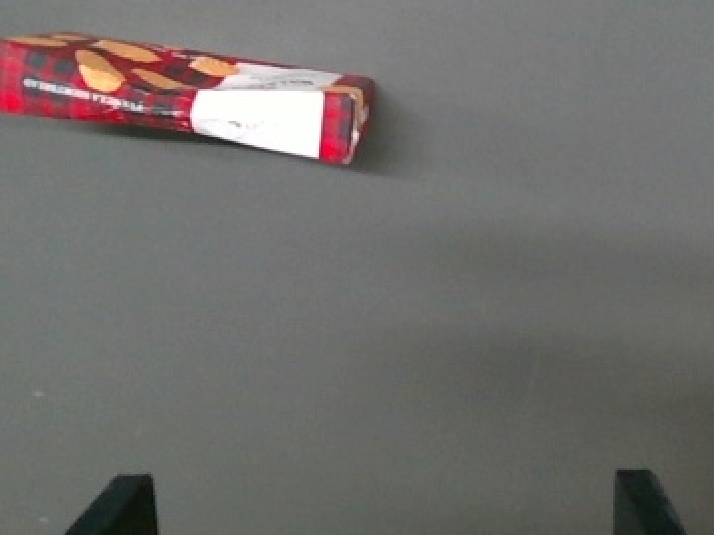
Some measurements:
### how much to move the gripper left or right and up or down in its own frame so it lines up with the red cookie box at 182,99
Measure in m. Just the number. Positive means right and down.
-0.132, -0.077

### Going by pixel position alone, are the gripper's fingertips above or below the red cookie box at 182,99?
below

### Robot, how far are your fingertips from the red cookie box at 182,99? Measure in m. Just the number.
0.339

